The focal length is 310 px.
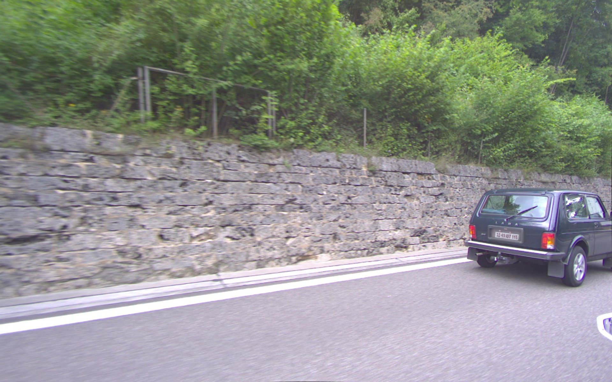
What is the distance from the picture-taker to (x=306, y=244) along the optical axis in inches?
252

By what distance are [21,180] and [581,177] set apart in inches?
775

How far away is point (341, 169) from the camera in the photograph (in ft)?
23.8

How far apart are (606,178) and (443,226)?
17283 millimetres

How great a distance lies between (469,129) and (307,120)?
6.26 m

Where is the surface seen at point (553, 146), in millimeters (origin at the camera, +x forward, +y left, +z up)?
(12718, -9916, 1805)

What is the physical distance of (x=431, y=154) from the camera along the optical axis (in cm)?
954

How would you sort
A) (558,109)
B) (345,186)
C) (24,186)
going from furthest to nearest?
1. (558,109)
2. (345,186)
3. (24,186)

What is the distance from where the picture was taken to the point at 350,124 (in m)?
8.26

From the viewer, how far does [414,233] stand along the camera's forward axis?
26.7 ft

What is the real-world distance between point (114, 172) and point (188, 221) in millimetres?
1336

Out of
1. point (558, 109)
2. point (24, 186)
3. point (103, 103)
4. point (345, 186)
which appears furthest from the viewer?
point (558, 109)

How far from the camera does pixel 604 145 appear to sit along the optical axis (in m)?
15.9

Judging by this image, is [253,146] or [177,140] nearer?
[177,140]

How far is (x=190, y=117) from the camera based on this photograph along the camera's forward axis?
19.8 ft

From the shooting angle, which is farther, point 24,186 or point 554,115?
point 554,115

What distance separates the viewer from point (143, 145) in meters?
5.30

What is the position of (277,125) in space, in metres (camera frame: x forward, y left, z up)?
(6.97, 0.68, 1.45)

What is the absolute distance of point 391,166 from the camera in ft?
26.9

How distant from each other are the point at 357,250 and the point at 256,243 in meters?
2.33

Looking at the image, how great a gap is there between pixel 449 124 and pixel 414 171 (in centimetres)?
264

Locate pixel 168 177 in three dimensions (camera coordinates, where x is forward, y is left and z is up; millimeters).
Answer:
(5365, 2393, 265)

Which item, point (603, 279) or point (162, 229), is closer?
point (162, 229)
